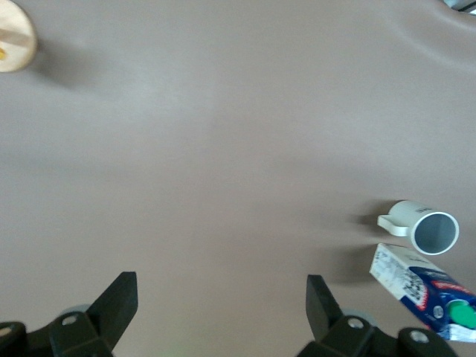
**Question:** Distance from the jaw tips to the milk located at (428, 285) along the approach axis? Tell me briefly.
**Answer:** The milk located at (428, 285): 28.1 centimeters.

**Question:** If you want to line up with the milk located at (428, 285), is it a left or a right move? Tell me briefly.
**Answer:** I'd say right.

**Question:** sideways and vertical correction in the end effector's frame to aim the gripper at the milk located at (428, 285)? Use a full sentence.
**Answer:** It's 30.9 centimeters right and 12.9 centimeters down in the gripper's frame.

